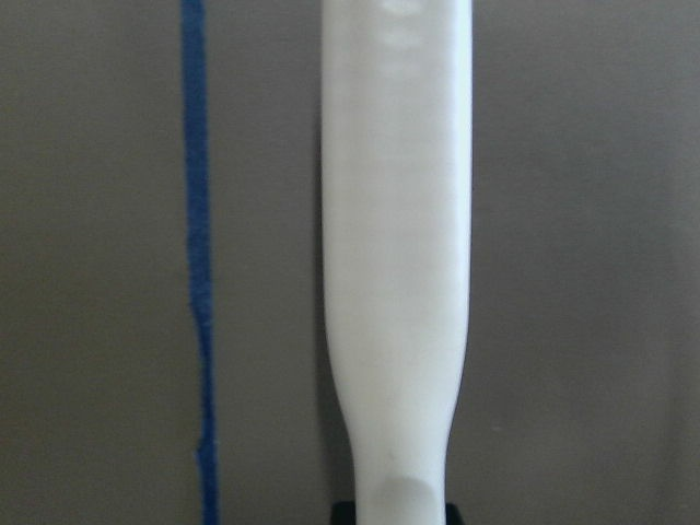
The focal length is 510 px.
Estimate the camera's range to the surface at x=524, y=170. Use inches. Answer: I'd say 8.1 in.
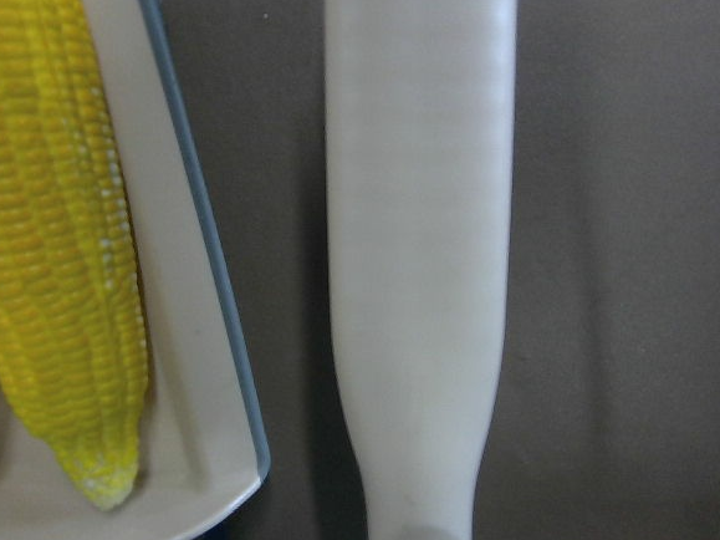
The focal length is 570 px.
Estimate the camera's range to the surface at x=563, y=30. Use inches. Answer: I'd say 8.2 in.
